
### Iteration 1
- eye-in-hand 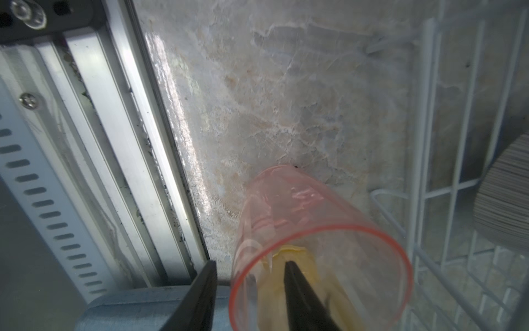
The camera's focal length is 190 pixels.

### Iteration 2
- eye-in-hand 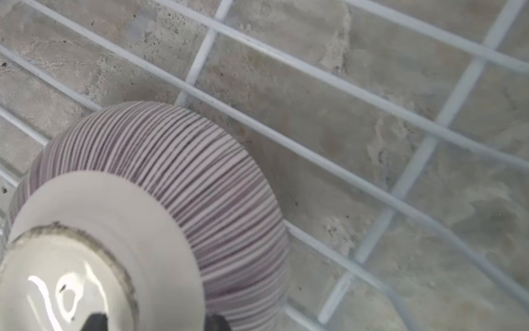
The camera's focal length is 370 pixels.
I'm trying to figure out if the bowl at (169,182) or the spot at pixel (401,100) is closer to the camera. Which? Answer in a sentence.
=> Between the bowl at (169,182) and the spot at pixel (401,100), the one closer to the camera is the bowl at (169,182).
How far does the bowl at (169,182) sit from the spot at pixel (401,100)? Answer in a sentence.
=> The segment joining the spot at pixel (401,100) and the bowl at (169,182) has a length of 10.0 centimetres.
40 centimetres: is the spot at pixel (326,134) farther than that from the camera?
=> No
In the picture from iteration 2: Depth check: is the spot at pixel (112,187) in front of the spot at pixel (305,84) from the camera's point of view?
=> Yes
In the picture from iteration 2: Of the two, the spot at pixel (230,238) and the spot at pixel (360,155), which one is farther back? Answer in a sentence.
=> Measured from the camera, the farther of the spot at pixel (230,238) and the spot at pixel (360,155) is the spot at pixel (360,155).
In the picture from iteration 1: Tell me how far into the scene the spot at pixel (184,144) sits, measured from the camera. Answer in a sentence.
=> The range from the camera to the spot at pixel (184,144) is 14.6 centimetres.
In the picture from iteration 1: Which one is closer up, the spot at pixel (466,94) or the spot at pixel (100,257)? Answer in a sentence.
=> Of the spot at pixel (466,94) and the spot at pixel (100,257), the lower depth value goes to the spot at pixel (466,94).
